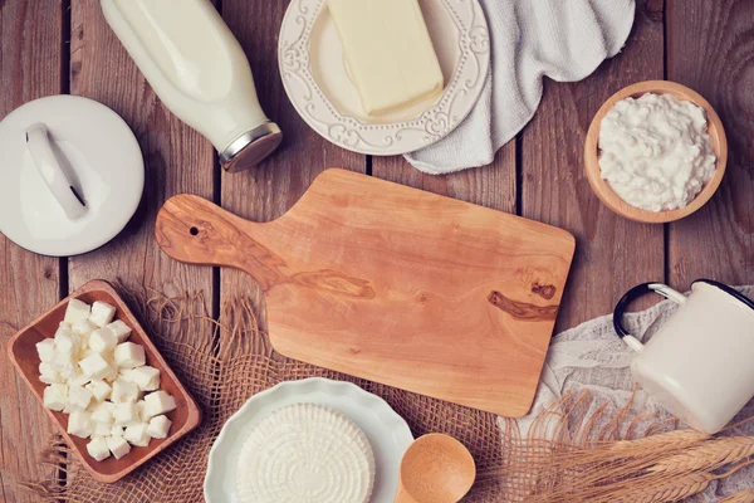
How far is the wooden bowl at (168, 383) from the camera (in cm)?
92.2
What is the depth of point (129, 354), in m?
0.92
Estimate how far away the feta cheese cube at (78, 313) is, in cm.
92.5
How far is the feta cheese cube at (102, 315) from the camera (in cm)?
92.5
